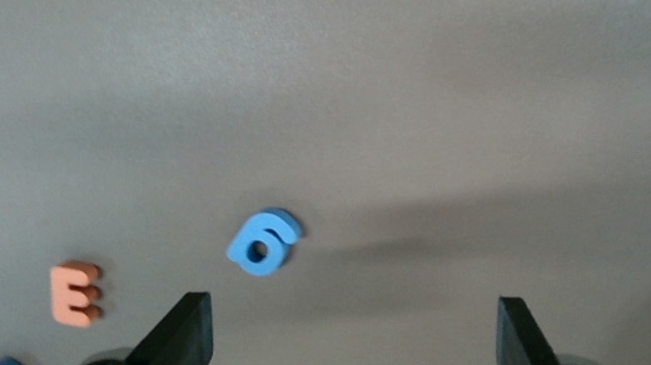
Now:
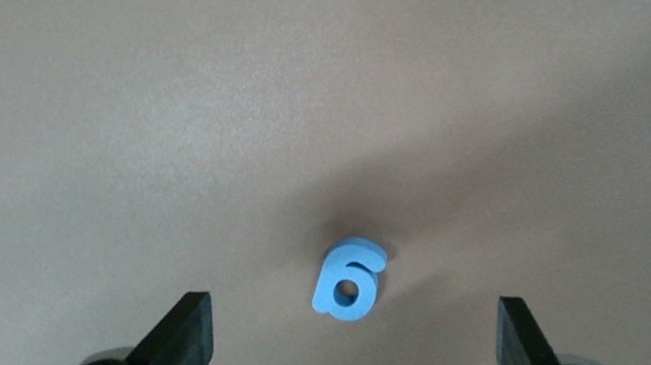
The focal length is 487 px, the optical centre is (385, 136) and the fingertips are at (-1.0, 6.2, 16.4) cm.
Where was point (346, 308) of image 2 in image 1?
[254, 264]
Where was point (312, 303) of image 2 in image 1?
[227, 251]
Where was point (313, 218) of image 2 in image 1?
[249, 182]
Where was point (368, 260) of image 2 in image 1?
[283, 232]
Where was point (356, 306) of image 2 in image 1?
[262, 265]
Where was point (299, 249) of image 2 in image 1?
[230, 204]
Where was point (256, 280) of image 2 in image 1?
[186, 217]
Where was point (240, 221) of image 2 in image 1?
[191, 164]
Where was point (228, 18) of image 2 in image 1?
out of view
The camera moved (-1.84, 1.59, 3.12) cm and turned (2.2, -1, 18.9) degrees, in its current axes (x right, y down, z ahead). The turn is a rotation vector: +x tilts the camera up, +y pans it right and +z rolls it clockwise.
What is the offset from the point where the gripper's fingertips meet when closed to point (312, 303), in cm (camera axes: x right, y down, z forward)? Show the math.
In image 1: (227, 251)
Lens distortion: small
Without the rotation = (227, 251) rotated by (-2.2, 1, -18.9) degrees = (283, 314)
Parallax in x = 283 - 312 = -29 px
Pixels from centre = 283 - 385 = -102 px
Depth = (focal length · move right - pixels from centre · move ahead) / parallax = (487 · (-1.84) - (-102) · 3.12) / (-29) = (-896.08 - (-318.24)) / (-29) = -577.84 / (-29) = 19.9 cm
Right of the camera = (x - centre x) · depth / focal length = (312 - 385) · 19.9 / 487 = -3.0 cm
Down from the camera = (y - centre y) · depth / focal length = (303 - 136) · 19.9 / 487 = 6.8 cm
Offset = (right, down, depth) - fingertips = (-3.0, 6.8, 19.9) - (-1.0, 6.2, 16.4) = (-2.0, 0.6, 3.5) cm
Between the fingers? no
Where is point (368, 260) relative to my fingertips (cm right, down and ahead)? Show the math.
In image 1: (283, 232)
Lens distortion: small
Without the rotation = (283, 232) rotated by (-2.2, 1, -18.9) degrees = (331, 278)
Parallax in x = 331 - 368 = -37 px
Pixels from centre = 331 - 385 = -54 px
Depth = (focal length · move right - pixels from centre · move ahead) / parallax = (487 · (-1.84) - (-54) · 3.12) / (-37) = (-896.08 - (-168.48)) / (-37) = -727.6 / (-37) = 19.7 cm
Right of the camera = (x - centre x) · depth / focal length = (368 - 385) · 19.7 / 487 = -0.7 cm
Down from the camera = (y - centre y) · depth / focal length = (260 - 136) · 19.7 / 487 = 5.0 cm
Offset = (right, down, depth) - fingertips = (-0.7, 5.0, 19.7) - (-1.0, 6.2, 16.4) = (0.3, -1.2, 3.3) cm
Between the fingers? no
